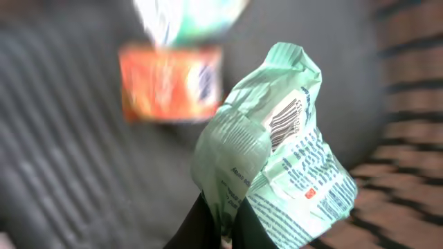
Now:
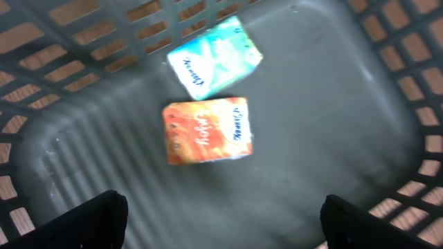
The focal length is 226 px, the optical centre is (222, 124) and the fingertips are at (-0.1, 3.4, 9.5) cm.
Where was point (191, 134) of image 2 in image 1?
[152, 90]
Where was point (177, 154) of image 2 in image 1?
[135, 109]
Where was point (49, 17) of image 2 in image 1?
out of view
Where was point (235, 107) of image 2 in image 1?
[206, 65]
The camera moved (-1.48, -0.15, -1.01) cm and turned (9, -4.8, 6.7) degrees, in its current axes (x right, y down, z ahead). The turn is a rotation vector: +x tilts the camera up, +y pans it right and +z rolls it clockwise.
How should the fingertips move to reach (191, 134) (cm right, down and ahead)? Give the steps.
Match in image 1: (152, 90)
Lens distortion: small
Without the rotation = (152, 90) rotated by (-9, 4.8, -6.7) degrees = (171, 133)
Parallax in x = 171 - 191 = -20 px
Pixels from centre = 171 - 222 = -51 px
Depth = (focal length × move right - pixels from centre × move ahead) / parallax = (226 × (-1.48) - (-51) × (-1.01)) / (-20) = (-334.48 - 51.51) / (-20) = -385.99 / (-20) = 19.3 cm
Right of the camera = (x - centre x) × depth / focal length = (191 - 222) × 19.3 / 226 = -2.6 cm
Down from the camera = (y - centre y) × depth / focal length = (134 - 124) × 19.3 / 226 = 0.9 cm
From the fingertips = (right, down, depth) - fingertips = (-2.6, 0.9, 19.3) - (-0.1, 3.4, 9.5) = (-2.5, -2.5, 9.8) cm
Between the fingers? no
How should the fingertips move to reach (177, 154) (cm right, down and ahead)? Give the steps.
Match in image 1: (135, 109)
Lens distortion: small
Without the rotation = (135, 109) rotated by (-9, 4.8, -6.7) degrees = (157, 153)
Parallax in x = 157 - 177 = -20 px
Pixels from centre = 157 - 222 = -65 px
Depth = (focal length × move right - pixels from centre × move ahead) / parallax = (226 × (-1.48) - (-65) × (-1.01)) / (-20) = (-334.48 - 65.65) / (-20) = -400.13 / (-20) = 20.0 cm
Right of the camera = (x - centre x) × depth / focal length = (177 - 222) × 20.0 / 226 = -4.0 cm
Down from the camera = (y - centre y) × depth / focal length = (154 - 124) × 20.0 / 226 = 2.7 cm
From the fingertips = (right, down, depth) - fingertips = (-4.0, 2.7, 20.0) - (-0.1, 3.4, 9.5) = (-3.9, -0.7, 10.5) cm
Between the fingers? no
